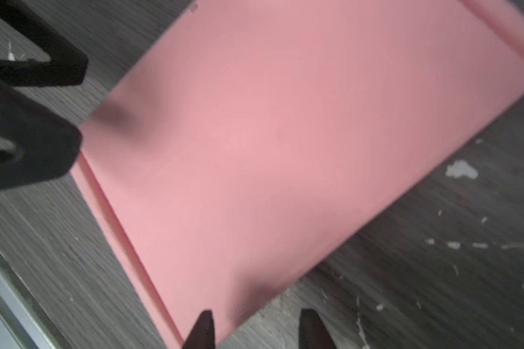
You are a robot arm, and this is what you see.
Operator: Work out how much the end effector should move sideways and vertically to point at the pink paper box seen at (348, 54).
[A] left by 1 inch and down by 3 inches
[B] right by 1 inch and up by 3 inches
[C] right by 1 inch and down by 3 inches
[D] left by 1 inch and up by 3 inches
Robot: B
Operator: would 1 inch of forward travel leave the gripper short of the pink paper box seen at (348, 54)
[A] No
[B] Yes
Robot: B
